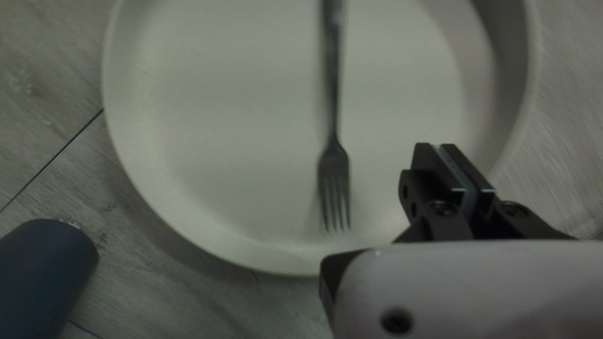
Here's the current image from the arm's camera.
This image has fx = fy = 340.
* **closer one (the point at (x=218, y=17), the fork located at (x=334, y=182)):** the point at (x=218, y=17)
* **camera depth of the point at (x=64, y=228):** 23.2 centimeters
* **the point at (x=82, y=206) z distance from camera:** 23.0 centimeters
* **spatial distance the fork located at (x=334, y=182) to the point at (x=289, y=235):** 5.5 centimeters
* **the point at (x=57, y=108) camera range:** 19.4 centimeters
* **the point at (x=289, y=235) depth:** 24.7 centimeters
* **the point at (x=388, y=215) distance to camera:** 24.2 centimeters
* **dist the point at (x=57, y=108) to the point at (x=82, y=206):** 7.1 centimeters
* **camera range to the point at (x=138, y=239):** 24.6 centimeters
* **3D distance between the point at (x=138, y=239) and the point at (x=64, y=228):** 4.8 centimeters
